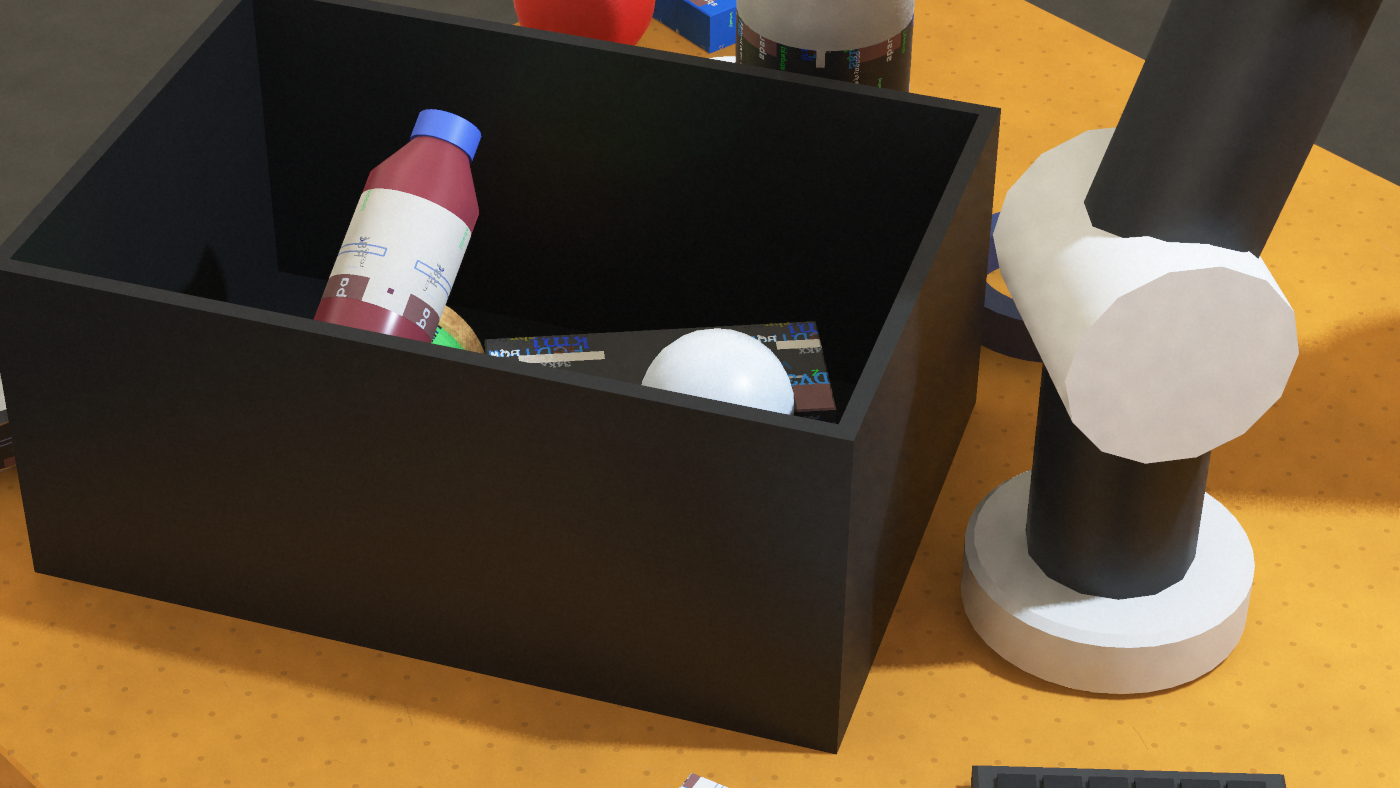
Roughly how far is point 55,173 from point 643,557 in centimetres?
218.1

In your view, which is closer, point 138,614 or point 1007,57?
point 138,614

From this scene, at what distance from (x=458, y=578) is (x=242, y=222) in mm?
297

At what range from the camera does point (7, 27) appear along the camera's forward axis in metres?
3.486

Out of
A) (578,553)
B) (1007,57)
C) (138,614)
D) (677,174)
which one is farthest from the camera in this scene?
(1007,57)

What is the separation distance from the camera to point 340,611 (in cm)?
126.4

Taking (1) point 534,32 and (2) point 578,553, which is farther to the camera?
(1) point 534,32

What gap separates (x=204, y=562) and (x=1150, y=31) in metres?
2.419

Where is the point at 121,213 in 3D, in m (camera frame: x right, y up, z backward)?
(-0.264, 0.082, -1.307)

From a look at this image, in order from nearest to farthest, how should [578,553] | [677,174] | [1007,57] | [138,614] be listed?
[578,553] < [138,614] < [677,174] < [1007,57]

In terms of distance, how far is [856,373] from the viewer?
1.421m

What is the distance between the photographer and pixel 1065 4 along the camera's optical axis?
355.7 centimetres

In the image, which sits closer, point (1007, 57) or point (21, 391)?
point (21, 391)

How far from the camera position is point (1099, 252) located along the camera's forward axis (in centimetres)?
115.1

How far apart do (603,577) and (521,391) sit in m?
0.096

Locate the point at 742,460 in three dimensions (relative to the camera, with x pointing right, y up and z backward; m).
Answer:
(0.017, -0.026, -1.142)

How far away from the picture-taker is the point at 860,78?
139.8 cm

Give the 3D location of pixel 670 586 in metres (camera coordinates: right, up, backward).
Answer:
(-0.012, -0.080, -1.194)

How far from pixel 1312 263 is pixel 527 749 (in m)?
0.543

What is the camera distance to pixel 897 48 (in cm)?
140.4

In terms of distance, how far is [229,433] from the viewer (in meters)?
1.221

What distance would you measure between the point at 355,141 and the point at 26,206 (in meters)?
1.837

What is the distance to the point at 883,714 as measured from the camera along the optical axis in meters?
1.242
